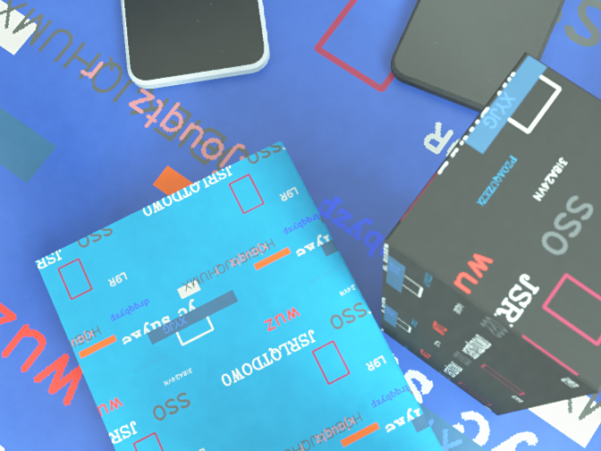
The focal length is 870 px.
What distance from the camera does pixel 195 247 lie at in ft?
1.365

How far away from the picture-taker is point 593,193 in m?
0.236

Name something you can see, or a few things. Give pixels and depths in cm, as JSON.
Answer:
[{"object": "box", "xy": [543, 243], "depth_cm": 23.3}]

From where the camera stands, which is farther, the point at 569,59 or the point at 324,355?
the point at 569,59

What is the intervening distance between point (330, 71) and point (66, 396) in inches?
8.48

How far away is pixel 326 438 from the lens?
38.9 cm

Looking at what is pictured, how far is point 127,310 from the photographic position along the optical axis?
41.1cm

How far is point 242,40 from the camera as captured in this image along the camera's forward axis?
0.465 m

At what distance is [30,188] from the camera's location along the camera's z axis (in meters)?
0.463

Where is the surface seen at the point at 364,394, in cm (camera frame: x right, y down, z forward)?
(2.9, 7.7, 39.3)

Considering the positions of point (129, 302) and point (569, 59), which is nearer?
point (129, 302)

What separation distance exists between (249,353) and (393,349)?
0.243 ft

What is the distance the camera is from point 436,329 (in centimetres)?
31.1

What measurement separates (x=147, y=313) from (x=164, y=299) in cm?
1.0

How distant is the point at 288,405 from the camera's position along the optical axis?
394 mm

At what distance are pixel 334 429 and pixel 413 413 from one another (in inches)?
1.44

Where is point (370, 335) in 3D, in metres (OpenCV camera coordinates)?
(0.032, 0.051, 0.399)
